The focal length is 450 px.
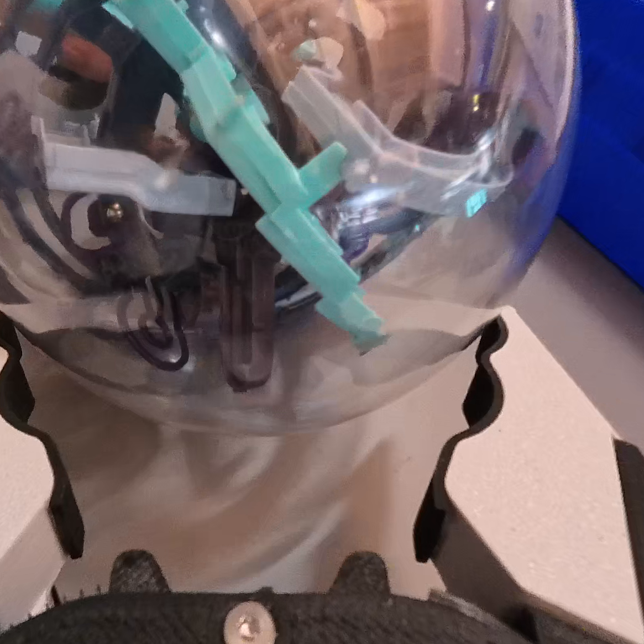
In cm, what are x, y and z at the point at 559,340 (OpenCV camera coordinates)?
(11.2, 0.9, 24.5)

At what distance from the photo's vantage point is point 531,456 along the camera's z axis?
0.270 ft

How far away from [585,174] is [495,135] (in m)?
0.226

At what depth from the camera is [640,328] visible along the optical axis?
0.863 ft

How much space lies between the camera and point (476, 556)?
0.221 feet

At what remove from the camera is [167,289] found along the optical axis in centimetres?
7.6

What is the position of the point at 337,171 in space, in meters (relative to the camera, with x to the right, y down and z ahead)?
(0.001, -0.023, 0.068)

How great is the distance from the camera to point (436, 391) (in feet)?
0.690

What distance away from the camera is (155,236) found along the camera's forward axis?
7.1cm

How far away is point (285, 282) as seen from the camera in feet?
0.247

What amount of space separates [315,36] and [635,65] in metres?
0.228

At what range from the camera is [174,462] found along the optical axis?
0.163 metres

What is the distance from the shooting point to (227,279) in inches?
2.94

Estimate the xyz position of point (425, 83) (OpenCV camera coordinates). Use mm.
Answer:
(15, -37, 72)
